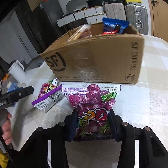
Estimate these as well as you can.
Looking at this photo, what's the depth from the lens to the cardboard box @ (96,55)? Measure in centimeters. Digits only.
10.4
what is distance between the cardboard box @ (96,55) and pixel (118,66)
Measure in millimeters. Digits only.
36
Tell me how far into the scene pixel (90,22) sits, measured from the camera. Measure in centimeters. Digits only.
100.8
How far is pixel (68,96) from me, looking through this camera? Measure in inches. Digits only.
4.0
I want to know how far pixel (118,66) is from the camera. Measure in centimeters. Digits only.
10.5
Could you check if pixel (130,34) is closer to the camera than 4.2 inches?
yes
